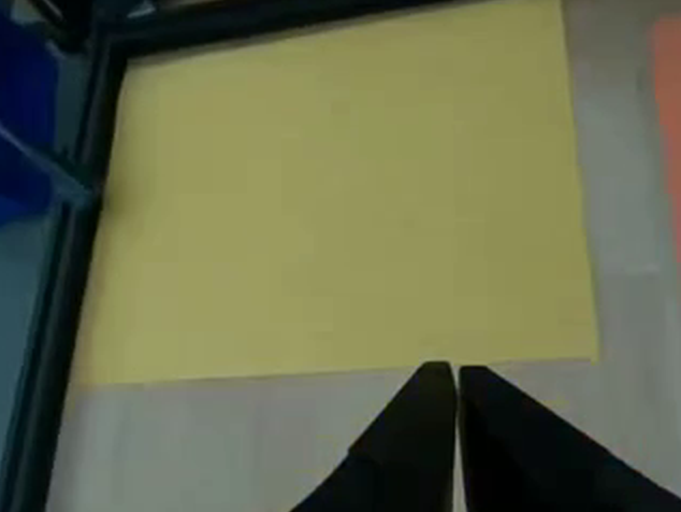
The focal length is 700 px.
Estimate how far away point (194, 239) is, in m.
0.432
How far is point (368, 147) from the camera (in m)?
0.421
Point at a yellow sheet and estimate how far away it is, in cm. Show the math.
Position in the image: (344, 229)
Opposite edges: (107, 200), (577, 174)
Size in pixels = √((577 - 107)² + (200 - 174)²) = 471 px
True size ≈ 30.0 cm
Distance from the camera = focal length × true size / size in pixels = 700 × 30.0 / 471 = 44.6 cm
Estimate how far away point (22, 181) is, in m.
1.394
